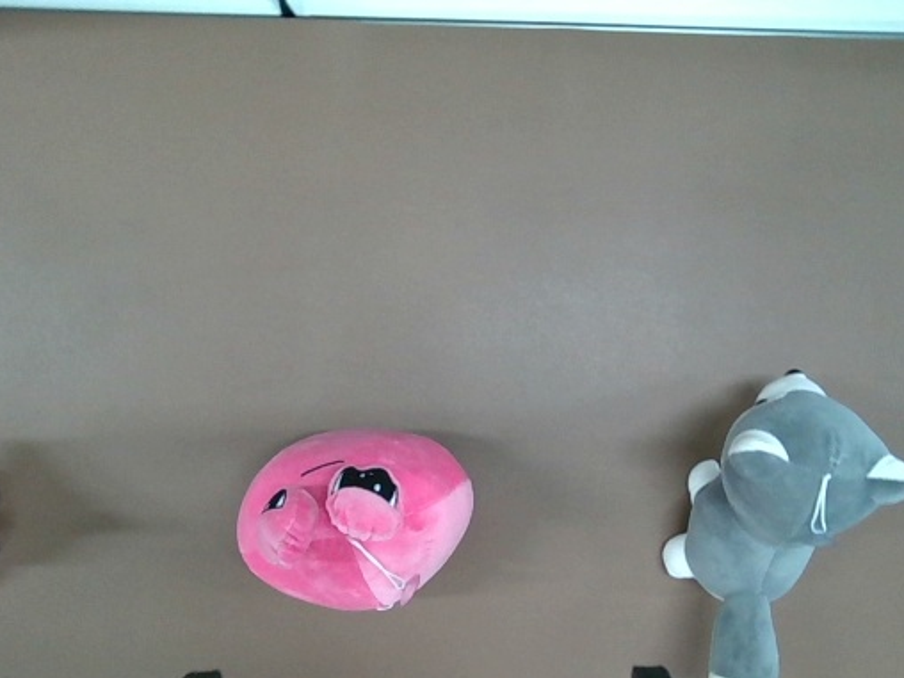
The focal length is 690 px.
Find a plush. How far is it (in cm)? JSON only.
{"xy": [353, 516], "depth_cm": 45.3}
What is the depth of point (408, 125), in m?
0.614
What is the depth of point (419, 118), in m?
0.613
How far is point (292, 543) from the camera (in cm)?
45.3
